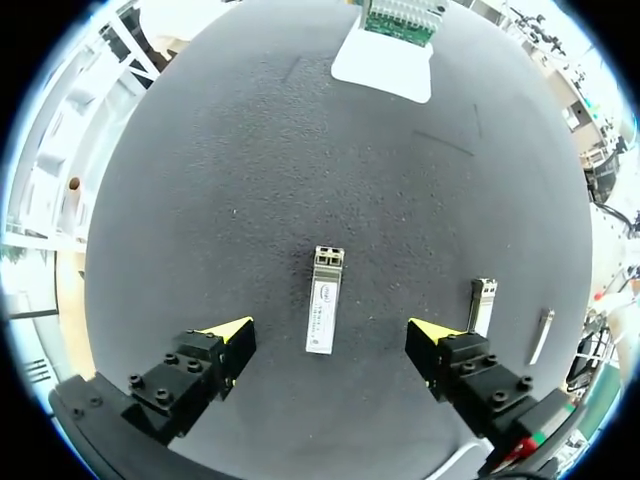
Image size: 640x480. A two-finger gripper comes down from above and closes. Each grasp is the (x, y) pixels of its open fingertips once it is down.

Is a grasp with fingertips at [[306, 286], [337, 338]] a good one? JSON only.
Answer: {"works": false, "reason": "too_narrow"}

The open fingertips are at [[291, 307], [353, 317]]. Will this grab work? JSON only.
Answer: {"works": true}

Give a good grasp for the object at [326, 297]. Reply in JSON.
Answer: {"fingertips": [[289, 297], [358, 305]]}

